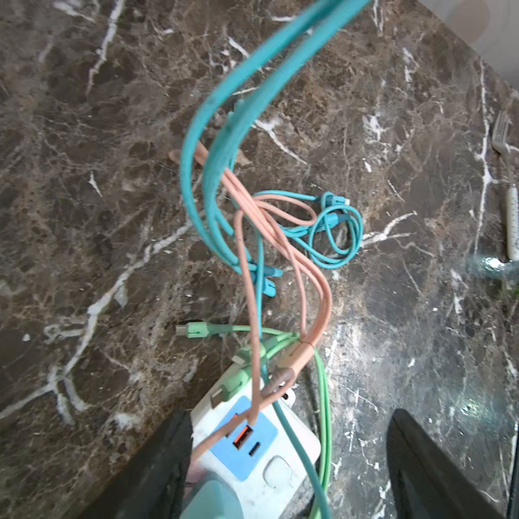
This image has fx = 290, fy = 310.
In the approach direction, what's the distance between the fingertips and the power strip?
0.038 m
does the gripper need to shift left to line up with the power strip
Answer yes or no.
Yes
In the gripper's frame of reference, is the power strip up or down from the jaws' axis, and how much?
Down by 0.110 m
